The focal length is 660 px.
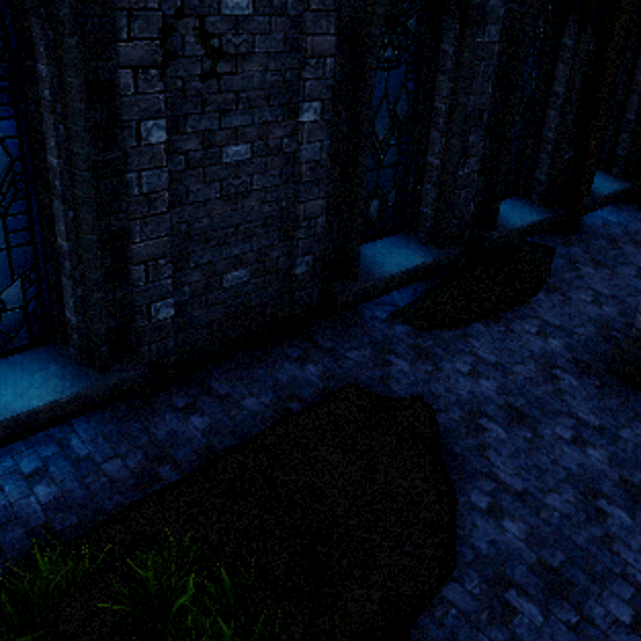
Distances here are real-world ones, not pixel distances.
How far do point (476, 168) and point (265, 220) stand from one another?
3767 mm

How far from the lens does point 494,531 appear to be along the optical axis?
617cm

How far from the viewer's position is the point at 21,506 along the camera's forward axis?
640cm

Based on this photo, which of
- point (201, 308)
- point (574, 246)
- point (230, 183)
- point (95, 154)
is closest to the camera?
point (95, 154)

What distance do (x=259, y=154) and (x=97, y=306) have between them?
2.24 meters

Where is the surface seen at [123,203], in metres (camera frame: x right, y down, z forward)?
(-1.83, -1.16, 6.47)

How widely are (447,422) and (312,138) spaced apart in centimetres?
355

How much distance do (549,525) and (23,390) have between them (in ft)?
16.6

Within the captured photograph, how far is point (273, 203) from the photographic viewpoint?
758 centimetres

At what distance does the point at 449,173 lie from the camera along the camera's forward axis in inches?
353

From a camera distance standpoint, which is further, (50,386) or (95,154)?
(50,386)

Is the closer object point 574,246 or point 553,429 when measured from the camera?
point 553,429

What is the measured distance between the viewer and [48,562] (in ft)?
18.0

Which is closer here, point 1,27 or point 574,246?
point 1,27

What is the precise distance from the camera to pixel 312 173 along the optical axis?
7.63m

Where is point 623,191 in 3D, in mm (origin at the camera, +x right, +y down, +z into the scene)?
(6267, -2655, 12566)

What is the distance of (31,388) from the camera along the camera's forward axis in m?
6.72

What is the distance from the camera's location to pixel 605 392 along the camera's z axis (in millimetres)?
7894

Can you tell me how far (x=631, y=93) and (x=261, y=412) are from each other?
391 inches

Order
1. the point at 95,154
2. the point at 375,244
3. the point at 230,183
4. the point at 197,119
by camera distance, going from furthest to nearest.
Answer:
the point at 375,244, the point at 230,183, the point at 197,119, the point at 95,154

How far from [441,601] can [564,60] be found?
837 centimetres

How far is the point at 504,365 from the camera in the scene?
8.30 m

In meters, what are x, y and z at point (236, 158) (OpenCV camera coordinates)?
(-0.86, -1.75, 6.98)
